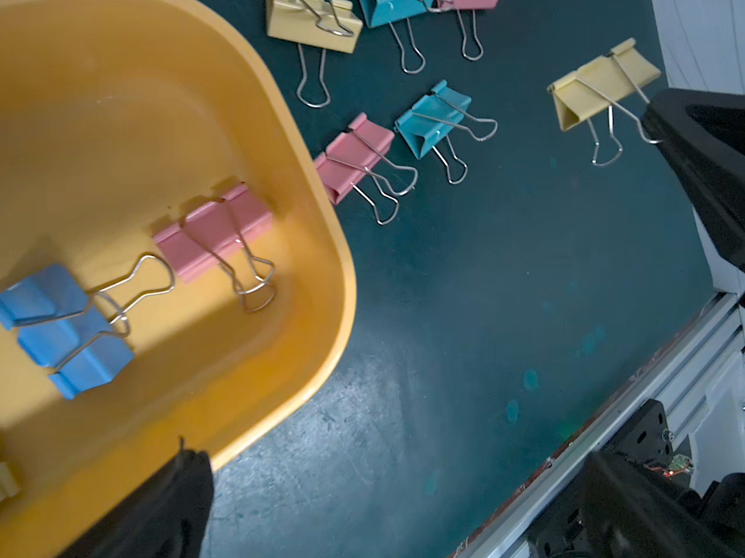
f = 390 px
**Question:** How wide is the pink clip at (228, 218) from the gripper's point of view (cm)?
**Answer:** 2.7 cm

**Question:** Compute the depth of the pink clip at (228, 218) in camera coordinates. (Unit: cm)
**Answer:** 19.2 cm

**Question:** depth from camera for the yellow clip at (579, 101)
(Unit: cm)
**Answer:** 19.5 cm

